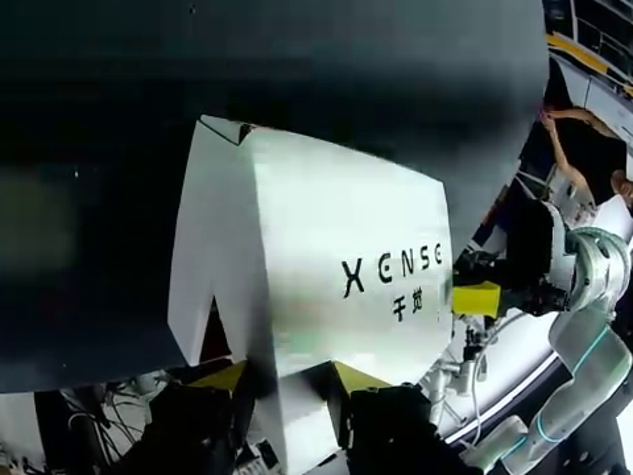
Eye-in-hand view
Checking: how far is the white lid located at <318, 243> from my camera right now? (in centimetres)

11.3 centimetres

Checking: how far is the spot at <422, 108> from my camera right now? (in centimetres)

21.1 centimetres

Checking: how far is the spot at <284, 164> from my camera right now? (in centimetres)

9.9 centimetres

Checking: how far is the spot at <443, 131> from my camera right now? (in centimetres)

25.2 centimetres

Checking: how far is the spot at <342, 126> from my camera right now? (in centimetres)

17.2 centimetres

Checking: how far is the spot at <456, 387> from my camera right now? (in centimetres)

117.6 centimetres

